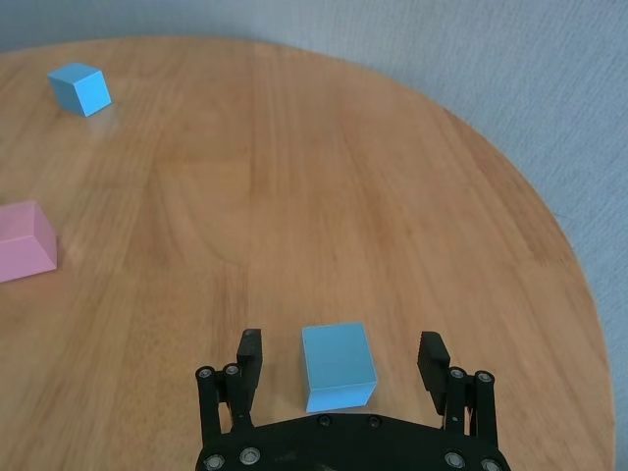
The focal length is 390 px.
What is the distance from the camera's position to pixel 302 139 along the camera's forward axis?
0.338 meters

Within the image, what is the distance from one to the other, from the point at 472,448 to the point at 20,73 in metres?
0.476

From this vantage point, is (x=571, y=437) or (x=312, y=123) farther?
(x=312, y=123)

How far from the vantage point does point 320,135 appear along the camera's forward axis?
34.4 cm

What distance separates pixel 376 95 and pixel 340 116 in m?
0.061

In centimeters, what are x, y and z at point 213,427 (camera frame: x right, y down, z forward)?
(-3.1, 5.9, 11.9)

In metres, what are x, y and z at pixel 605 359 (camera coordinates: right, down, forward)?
(0.166, 0.069, 0.218)

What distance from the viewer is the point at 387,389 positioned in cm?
19.7

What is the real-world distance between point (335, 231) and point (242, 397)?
0.157 meters

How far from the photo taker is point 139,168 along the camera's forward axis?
11.60 inches

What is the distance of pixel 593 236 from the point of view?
1.566ft

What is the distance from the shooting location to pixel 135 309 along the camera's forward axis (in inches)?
8.45

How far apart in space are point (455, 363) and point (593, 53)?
337mm

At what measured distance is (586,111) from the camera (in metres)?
0.391

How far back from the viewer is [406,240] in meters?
0.267

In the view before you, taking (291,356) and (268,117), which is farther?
(268,117)

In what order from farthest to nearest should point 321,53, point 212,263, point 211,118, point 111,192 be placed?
point 321,53 → point 211,118 → point 111,192 → point 212,263

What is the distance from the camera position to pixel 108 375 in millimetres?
189

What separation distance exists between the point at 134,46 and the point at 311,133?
0.824ft

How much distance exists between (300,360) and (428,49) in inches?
14.25

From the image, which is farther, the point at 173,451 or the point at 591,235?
the point at 591,235

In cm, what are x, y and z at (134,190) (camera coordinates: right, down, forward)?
(-12.9, -3.4, 27.8)

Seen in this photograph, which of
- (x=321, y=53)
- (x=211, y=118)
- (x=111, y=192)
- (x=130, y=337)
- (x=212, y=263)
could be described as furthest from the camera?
(x=321, y=53)
